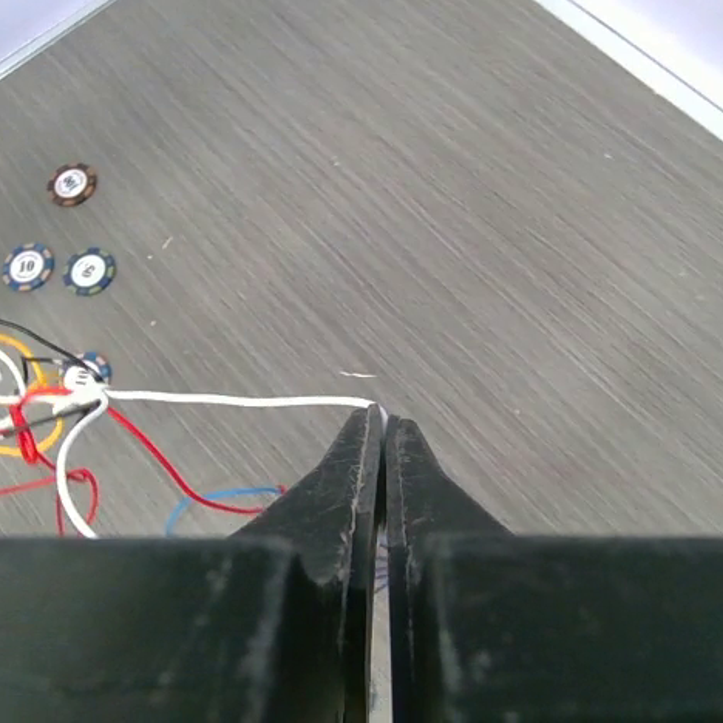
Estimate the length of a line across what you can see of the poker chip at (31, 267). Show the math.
True span: about 4.1 cm
Endpoints: (3, 267), (53, 267)
Span in pixels = 53 - 3 = 50 px
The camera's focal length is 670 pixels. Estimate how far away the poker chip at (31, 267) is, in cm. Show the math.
Distance from the camera = focal length * true span / span in pixels = 670 * 4.1 / 50 = 54.9 cm
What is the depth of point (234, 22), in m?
0.586
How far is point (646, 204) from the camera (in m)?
0.496
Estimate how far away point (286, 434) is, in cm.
46.0
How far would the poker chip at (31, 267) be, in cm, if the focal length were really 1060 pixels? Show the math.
Distance from the camera = focal length * true span / span in pixels = 1060 * 4.1 / 50 = 86.9 cm
